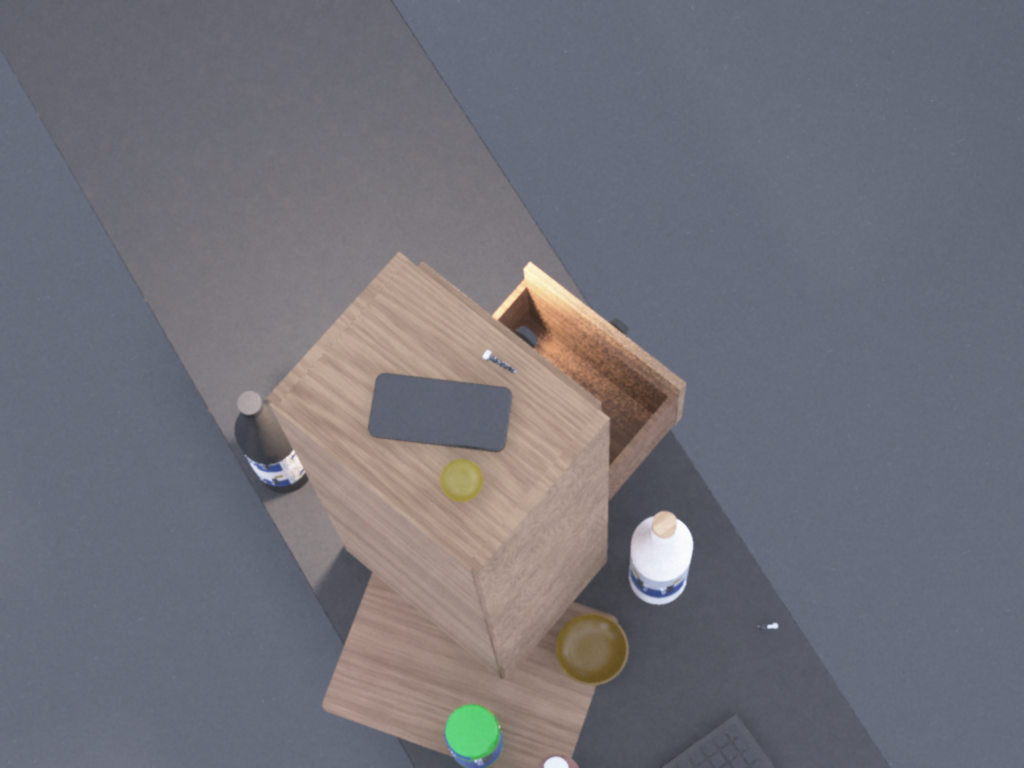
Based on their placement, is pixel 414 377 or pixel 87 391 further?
pixel 87 391

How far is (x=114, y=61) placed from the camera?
2992 mm

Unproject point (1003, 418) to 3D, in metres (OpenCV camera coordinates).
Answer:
(0.886, 0.062, 3.719)

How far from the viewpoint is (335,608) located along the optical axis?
274.1 cm

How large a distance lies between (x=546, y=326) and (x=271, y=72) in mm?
643

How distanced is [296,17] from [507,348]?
1.057 m

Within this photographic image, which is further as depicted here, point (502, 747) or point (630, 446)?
point (502, 747)

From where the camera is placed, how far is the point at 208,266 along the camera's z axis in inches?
113.86

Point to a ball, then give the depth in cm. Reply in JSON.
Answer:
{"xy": [461, 480], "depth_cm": 203.8}

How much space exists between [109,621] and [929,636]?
4.754 feet

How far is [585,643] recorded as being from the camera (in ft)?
8.887

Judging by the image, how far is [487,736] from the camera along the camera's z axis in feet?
8.392

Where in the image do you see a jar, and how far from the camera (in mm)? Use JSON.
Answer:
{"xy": [474, 736], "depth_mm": 2559}

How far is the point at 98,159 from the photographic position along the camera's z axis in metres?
2.947

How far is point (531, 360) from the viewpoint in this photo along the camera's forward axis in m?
2.116

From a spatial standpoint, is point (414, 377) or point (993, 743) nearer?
point (414, 377)

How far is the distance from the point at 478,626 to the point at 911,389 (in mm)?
1571

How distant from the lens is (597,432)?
209.1 cm

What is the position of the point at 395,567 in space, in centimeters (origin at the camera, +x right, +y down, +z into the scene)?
(-14.2, 22.4, 251.2)
